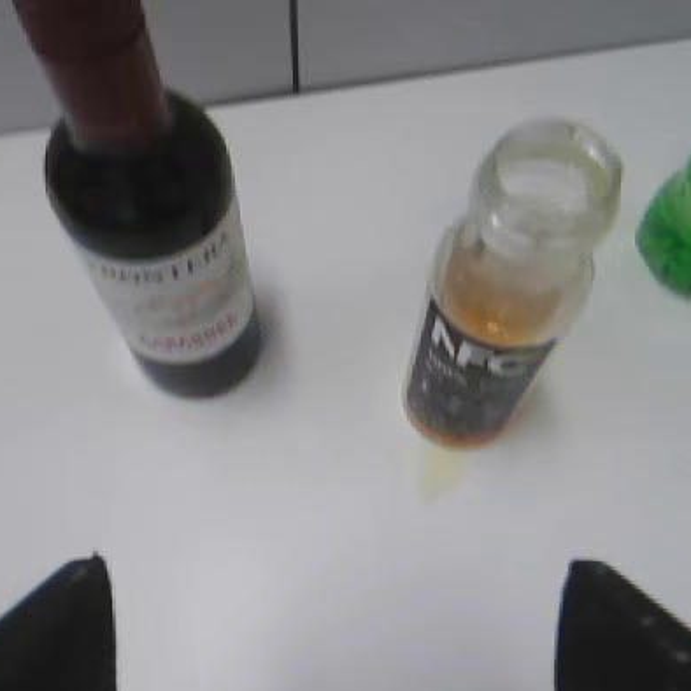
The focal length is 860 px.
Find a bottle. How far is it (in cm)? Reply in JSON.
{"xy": [142, 197], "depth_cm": 25.8}
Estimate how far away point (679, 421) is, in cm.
38.7
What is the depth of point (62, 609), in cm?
10.1
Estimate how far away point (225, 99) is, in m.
0.482
